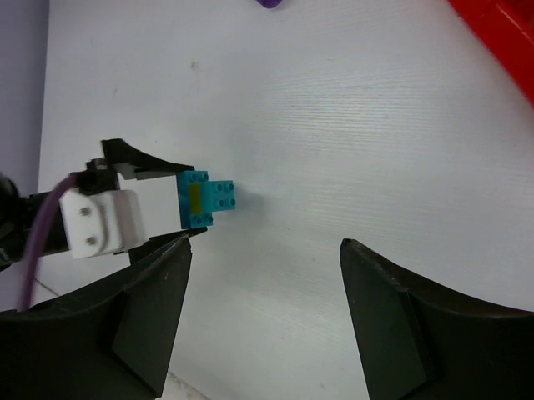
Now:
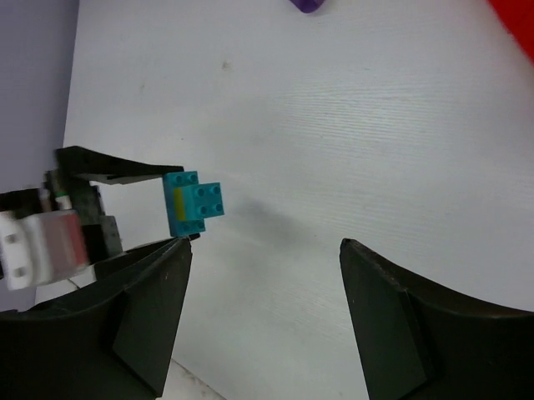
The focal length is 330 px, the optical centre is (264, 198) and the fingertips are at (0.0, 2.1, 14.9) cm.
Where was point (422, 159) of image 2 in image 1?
[387, 145]
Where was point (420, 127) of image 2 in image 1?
[382, 114]
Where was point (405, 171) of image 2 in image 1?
[371, 158]
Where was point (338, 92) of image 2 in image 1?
[303, 84]
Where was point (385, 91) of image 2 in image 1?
[348, 80]
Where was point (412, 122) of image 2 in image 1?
[375, 109]
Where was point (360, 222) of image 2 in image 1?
[331, 212]
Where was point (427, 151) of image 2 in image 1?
[391, 137]
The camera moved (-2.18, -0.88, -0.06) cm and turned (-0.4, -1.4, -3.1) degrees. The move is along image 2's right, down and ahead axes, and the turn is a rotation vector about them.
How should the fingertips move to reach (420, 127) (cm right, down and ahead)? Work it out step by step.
Match in image 1: (382, 114)
Lens distortion: small
Corrected for the turn = (382, 114) rotated by (0.4, 1.4, 3.1) degrees = (396, 118)
Shift in x = 396 − 420 = -24 px
Pixels from centre = 396 − 264 = 132 px
Depth = (focal length × move right − pixels from centre × move ahead) ÷ shift = (330 × (-2.18) − 132 × (-0.06)) ÷ (-24) = (-719.4 − (-7.92)) ÷ (-24) = -711.48 ÷ (-24) = 29.6 cm
Right of the camera = (x − centre x) × depth ÷ focal length = (420 − 264) × 29.6 ÷ 330 = 14.0 cm
Down from the camera = (y − centre y) × depth ÷ focal length = (127 − 198) × 29.6 ÷ 330 = -6.4 cm
Offset = (right, down, depth) − fingertips = (14.0, -6.4, 29.6) − (0.0, 2.1, 14.9) = (14.0, -8.5, 14.7) cm
Would the fingertips close on that exact spot? no
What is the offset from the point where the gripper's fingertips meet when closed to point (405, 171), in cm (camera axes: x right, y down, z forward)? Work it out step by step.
Match in image 1: (371, 158)
Lens distortion: small
Corrected for the turn = (371, 158) rotated by (0.4, 1.4, 3.1) degrees = (382, 161)
Shift in x = 382 − 405 = -23 px
Pixels from centre = 382 − 264 = 118 px
Depth = (focal length × move right − pixels from centre × move ahead) ÷ shift = (330 × (-2.18) − 118 × (-0.06)) ÷ (-23) = (-719.4 − (-7.08)) ÷ (-23) = -712.32 ÷ (-23) = 31.0 cm
Right of the camera ≈ 13.4 cm
Down from the camera ≈ -2.6 cm
Offset = (right, down, depth) − fingertips = (13.4, -2.6, 31.0) − (0.0, 2.1, 14.9) = (13.4, -4.7, 16.1) cm
Would the fingertips close on that exact spot? no
